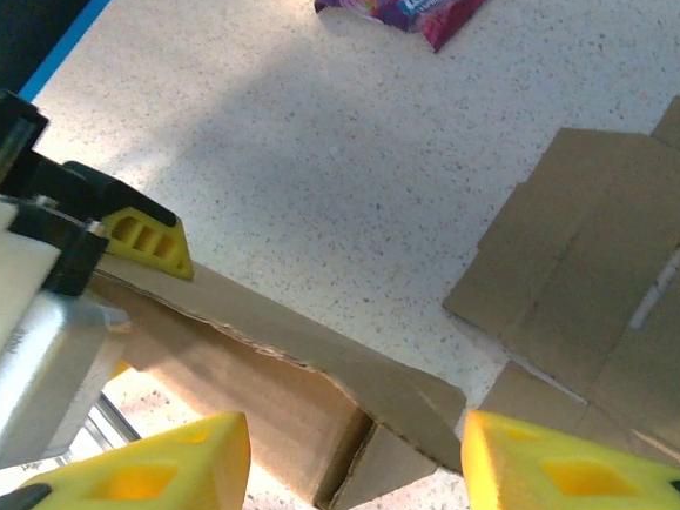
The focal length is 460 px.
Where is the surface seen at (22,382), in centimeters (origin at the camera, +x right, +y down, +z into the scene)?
(-6.9, 2.8, 10.0)

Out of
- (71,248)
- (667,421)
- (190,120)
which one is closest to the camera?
(71,248)

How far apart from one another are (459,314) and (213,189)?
0.834 feet

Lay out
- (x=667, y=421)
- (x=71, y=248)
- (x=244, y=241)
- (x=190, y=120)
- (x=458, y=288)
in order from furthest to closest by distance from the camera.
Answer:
(x=190, y=120), (x=244, y=241), (x=458, y=288), (x=667, y=421), (x=71, y=248)

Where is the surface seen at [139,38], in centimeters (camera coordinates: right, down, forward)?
(-24.6, -26.5, 56.7)

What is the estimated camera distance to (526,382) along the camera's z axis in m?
0.274

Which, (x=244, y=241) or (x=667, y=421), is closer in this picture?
(x=667, y=421)

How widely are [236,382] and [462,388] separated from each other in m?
0.177

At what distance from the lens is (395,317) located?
31.9cm

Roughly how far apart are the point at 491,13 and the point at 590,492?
15.79 inches

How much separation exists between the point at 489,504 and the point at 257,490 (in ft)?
0.907

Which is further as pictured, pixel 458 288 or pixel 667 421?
pixel 458 288

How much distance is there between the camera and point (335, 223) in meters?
0.365

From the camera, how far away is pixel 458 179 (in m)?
0.339

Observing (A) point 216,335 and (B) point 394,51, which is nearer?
(A) point 216,335

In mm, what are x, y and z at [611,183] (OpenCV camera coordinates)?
(178, -47, 297)

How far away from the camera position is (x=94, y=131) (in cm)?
53.3

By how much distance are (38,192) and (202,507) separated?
0.135 m

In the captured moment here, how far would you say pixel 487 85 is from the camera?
0.358m

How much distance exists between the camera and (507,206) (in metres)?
0.317

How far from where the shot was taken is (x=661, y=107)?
30.2 centimetres

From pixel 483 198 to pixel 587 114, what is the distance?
93mm

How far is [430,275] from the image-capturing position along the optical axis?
1.053 feet
